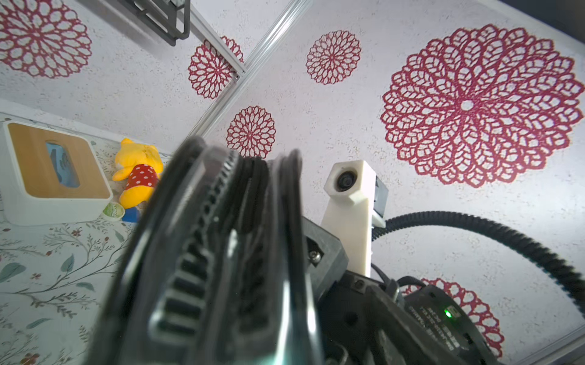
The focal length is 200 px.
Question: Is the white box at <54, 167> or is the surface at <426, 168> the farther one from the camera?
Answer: The surface at <426, 168> is farther.

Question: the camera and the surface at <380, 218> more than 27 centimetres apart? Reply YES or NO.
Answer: NO

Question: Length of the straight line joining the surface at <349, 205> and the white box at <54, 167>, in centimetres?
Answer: Roughly 50.5 centimetres.

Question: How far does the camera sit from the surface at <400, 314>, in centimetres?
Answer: Estimated at 7.7 centimetres.

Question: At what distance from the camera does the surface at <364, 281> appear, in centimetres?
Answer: 10.7 centimetres, roughly.

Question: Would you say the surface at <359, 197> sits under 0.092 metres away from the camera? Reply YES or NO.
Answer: NO

